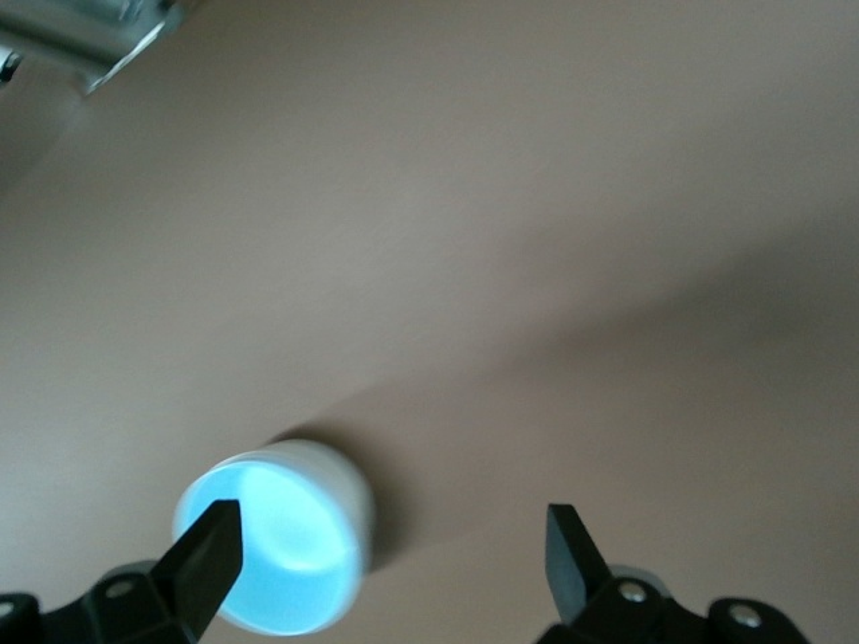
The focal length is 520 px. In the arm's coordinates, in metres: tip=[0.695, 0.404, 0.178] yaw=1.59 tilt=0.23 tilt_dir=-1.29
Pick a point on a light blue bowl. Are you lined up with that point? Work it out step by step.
Light blue bowl: pixel (320, 566)
Spot straight below the gripper: (474, 370)
Offset right in the image ≈ -0.101 m
Offset up in the image ≈ -0.133 m
Image right, in the arm's axes = (cos(yaw), sin(yaw)) = (cos(1.59), sin(1.59)) = (-0.019, 1.000)
Image up, in the arm's axes = (-sin(yaw), cos(yaw)) = (-1.000, -0.019)
Move = offset right × image right + offset up × image up = -0.101 × (-0.019, 1.000) + (-0.133) × (-1.000, -0.019) = (0.135, -0.098) m
Goal = tip + move = (0.695, 0.404) + (0.135, -0.098) = (0.830, 0.306) m
Length of the move = √(0.135² + (-0.098)²) = 0.167 m
Lined up (within 0.02 m)? 0.167 ≥ 0.02, so no
